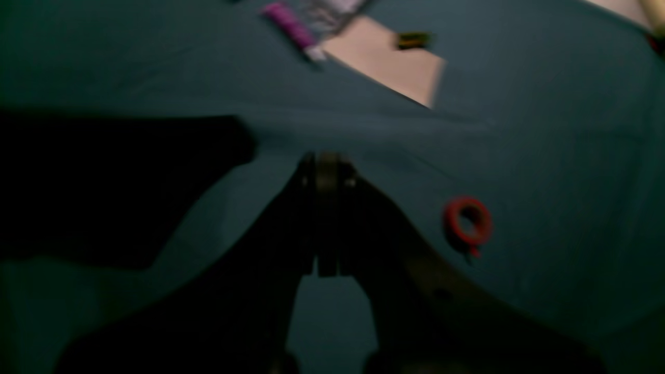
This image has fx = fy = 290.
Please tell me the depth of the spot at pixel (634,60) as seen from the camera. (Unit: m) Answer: About 0.450 meters from the camera.
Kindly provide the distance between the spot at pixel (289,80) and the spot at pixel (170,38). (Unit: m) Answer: That's roughly 0.114 meters.
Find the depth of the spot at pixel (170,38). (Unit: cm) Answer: Roughly 26.2 centimeters from the viewpoint.
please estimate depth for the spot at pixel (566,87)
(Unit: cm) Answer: Estimated at 39.0 centimeters.
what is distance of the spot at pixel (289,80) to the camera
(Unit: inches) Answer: I'd estimate 11.2 inches.
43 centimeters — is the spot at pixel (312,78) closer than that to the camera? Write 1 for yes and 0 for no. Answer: 1
